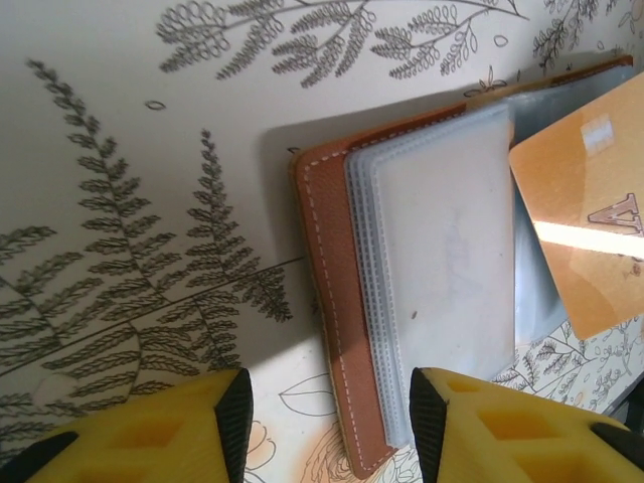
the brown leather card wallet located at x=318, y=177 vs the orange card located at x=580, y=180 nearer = the brown leather card wallet
